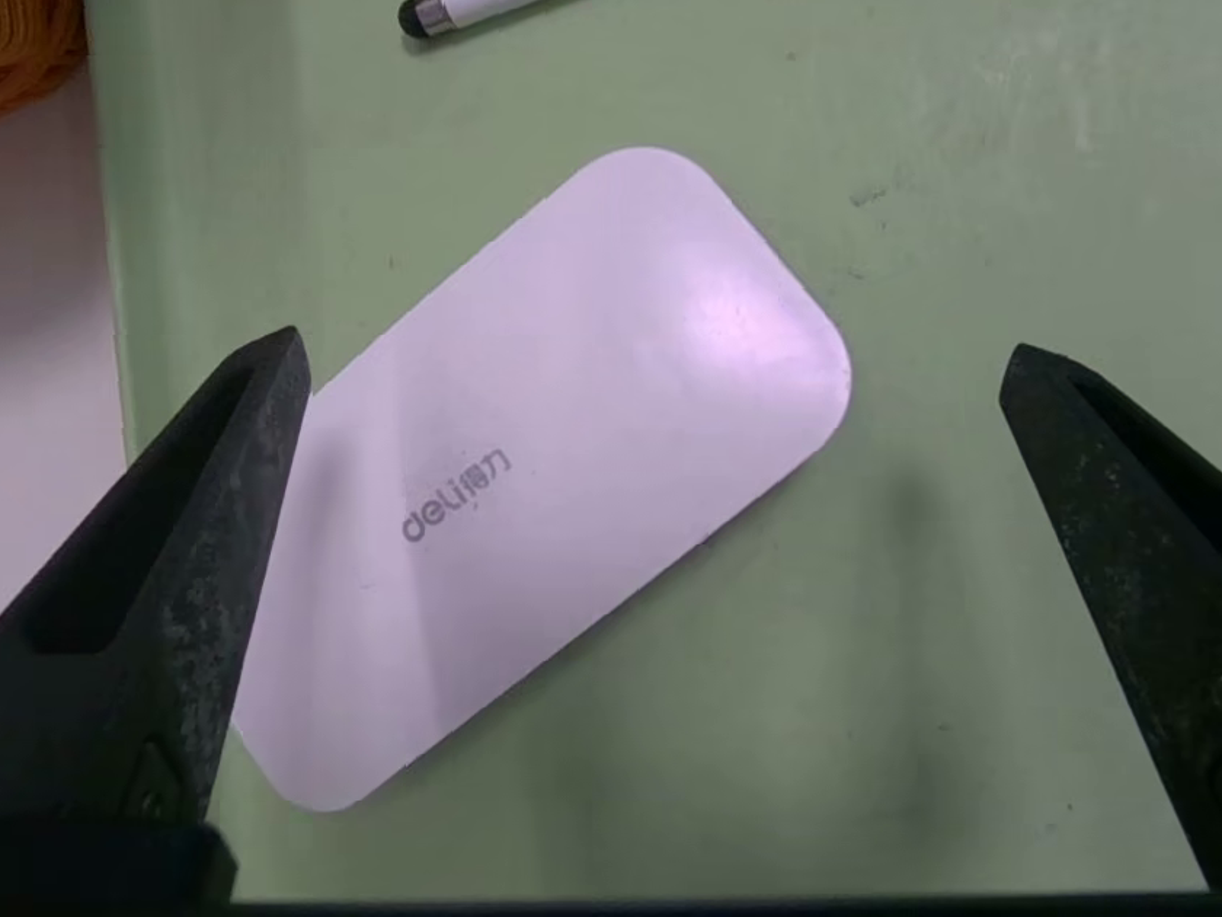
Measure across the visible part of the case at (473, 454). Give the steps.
Actual size ≈ 6.0 cm
Edge pixels: (379, 336), (603, 618)
Size in the image = sqrt((603 - 379)^2 + (618 - 336)^2) = 360 px
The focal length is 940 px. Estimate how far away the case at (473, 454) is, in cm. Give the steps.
Depth = focal length * actual size / size in the image = 940 * 6.0 / 360 = 15.7 cm
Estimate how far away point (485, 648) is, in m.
0.156
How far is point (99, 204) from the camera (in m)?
0.215
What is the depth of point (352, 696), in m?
0.163
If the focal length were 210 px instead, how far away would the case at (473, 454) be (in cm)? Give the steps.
Depth = focal length * actual size / size in the image = 210 * 6.0 / 360 = 3.5 cm
